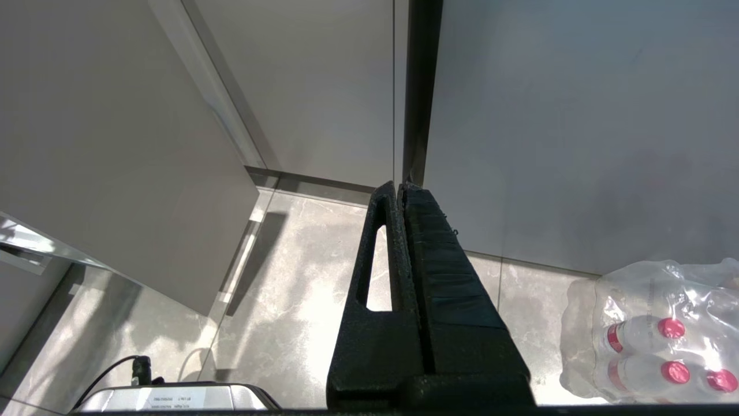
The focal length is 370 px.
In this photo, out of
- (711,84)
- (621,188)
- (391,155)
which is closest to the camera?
(711,84)

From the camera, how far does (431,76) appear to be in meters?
0.417

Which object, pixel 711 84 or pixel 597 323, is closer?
pixel 711 84

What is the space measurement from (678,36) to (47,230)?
2.088 feet

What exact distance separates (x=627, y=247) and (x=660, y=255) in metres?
0.057

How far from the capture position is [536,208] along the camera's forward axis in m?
0.593

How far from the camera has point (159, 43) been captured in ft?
1.717

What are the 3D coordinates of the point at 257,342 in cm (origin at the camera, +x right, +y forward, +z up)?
(-23.3, 75.7, -27.3)

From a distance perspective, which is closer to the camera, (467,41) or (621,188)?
(467,41)

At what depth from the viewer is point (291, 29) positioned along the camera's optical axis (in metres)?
0.501

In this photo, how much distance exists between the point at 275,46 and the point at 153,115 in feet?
0.655

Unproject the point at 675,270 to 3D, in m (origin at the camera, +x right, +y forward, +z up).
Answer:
(0.521, 0.632, -0.104)

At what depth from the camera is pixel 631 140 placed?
42.1cm

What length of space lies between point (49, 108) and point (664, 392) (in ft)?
2.941

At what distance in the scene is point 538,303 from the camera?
0.772 metres

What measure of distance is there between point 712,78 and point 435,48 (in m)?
0.254

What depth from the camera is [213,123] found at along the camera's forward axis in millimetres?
675

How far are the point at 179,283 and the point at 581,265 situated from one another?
75.8 cm

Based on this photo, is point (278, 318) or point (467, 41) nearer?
point (467, 41)

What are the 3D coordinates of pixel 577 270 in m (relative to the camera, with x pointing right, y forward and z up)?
(0.424, 0.763, -0.125)

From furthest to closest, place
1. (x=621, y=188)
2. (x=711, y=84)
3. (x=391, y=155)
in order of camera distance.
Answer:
(x=391, y=155) → (x=621, y=188) → (x=711, y=84)

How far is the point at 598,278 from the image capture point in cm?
77.8

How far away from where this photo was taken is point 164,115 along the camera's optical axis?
0.547 meters
